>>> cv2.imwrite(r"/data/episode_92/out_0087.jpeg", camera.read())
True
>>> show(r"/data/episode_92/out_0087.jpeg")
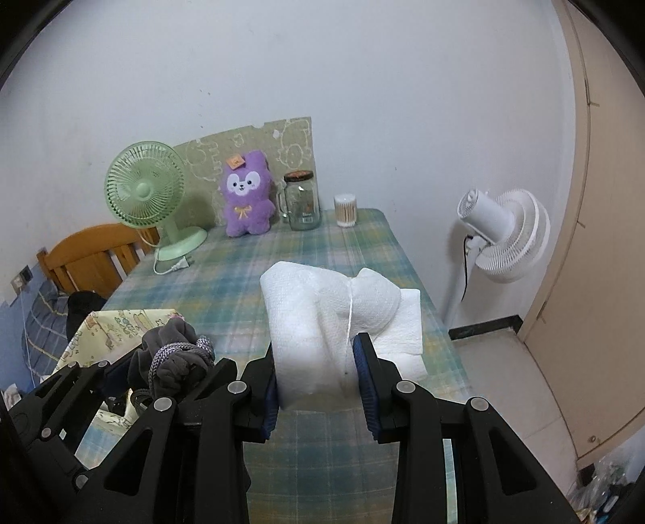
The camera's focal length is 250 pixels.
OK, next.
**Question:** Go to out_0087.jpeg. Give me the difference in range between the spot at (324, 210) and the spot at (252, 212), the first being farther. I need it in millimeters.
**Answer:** 118 mm

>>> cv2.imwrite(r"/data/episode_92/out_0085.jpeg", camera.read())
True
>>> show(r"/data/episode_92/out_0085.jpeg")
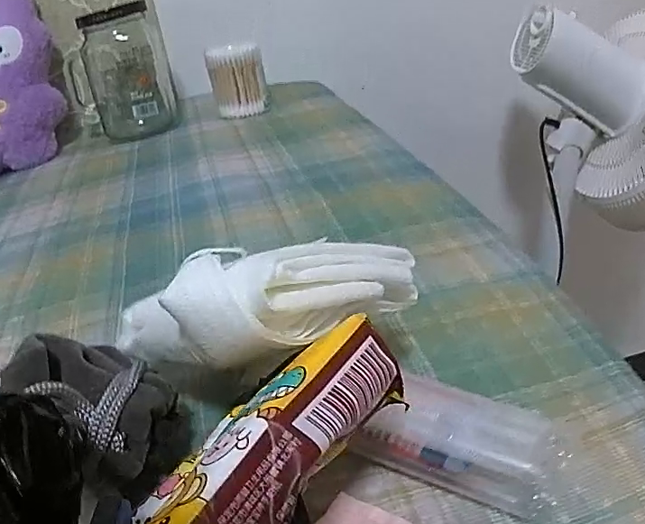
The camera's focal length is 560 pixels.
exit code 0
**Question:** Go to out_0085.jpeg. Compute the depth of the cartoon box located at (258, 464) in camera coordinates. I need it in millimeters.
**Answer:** 98 mm

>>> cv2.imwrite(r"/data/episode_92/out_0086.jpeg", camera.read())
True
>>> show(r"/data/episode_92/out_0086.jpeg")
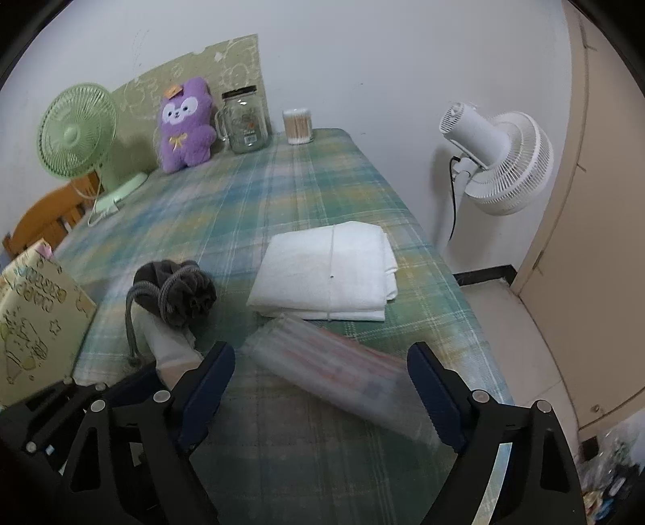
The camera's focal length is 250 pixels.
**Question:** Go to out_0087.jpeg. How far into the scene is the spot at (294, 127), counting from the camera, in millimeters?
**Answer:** 575 mm

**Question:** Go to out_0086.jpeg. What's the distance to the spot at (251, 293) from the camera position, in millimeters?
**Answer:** 158 mm

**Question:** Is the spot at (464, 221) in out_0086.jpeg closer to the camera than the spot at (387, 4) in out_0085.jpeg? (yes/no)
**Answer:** no

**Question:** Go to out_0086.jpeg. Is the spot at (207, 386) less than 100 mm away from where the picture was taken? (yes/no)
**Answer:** yes

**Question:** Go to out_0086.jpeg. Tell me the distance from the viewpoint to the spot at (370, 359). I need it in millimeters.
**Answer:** 123 mm

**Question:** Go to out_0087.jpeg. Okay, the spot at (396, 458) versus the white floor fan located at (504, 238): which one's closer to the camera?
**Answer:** the spot at (396, 458)

